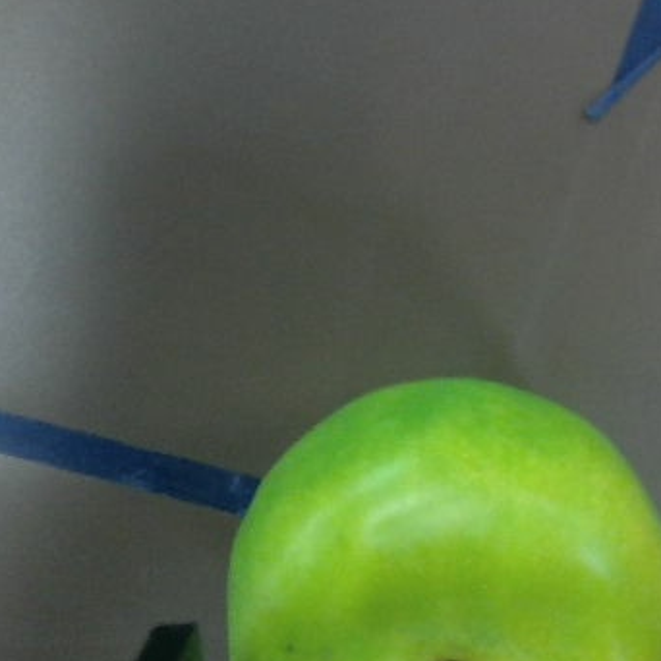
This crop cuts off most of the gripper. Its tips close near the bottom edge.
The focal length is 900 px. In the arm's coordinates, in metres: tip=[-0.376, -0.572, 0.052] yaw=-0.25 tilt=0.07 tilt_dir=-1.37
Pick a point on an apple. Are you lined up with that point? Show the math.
Apple: pixel (457, 586)
Spot straight below the gripper: (469, 640)
Error right in the picture ≈ -0.004 m
Error up in the picture ≈ 0.021 m
Picture right, in the arm's axes = (cos(yaw), sin(yaw)) = (cos(-0.25), sin(-0.25)) = (0.969, -0.247)
Picture up, in the arm's axes = (-sin(yaw), cos(yaw)) = (0.247, 0.969)
Move = error right * picture right + error up * picture up = -0.004 * (0.969, -0.247) + 0.021 * (0.247, 0.969) = (0.001, 0.021) m
Target = tip + move = (-0.376, -0.572) + (0.001, 0.021) = (-0.375, -0.551) m
Length of the move = sqrt(0.001^2 + 0.021^2) = 0.021 m
Lined up (within 0.02 m)? 0.021 >= 0.02, so no
